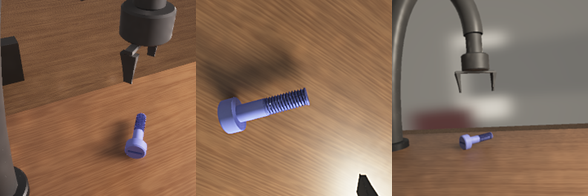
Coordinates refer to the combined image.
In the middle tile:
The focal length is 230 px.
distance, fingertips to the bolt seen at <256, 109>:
13 cm.
